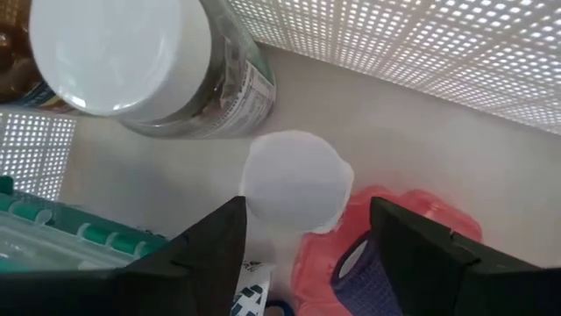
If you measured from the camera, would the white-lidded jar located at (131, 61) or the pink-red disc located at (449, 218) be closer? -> The white-lidded jar.
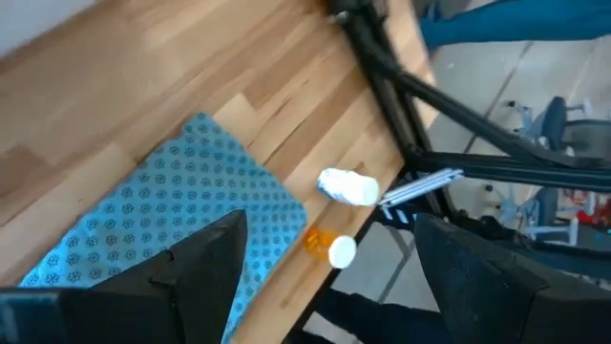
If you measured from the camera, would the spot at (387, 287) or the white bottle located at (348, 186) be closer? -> The white bottle located at (348, 186).
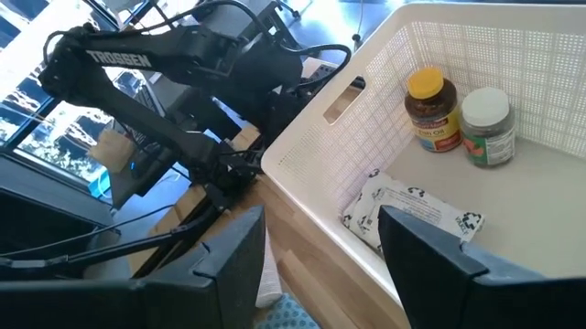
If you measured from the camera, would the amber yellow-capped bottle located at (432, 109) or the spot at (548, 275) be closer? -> The spot at (548, 275).
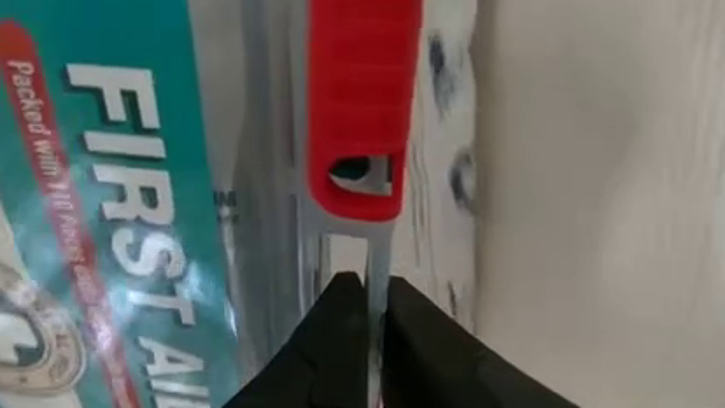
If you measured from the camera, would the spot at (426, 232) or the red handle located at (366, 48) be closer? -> The red handle located at (366, 48).
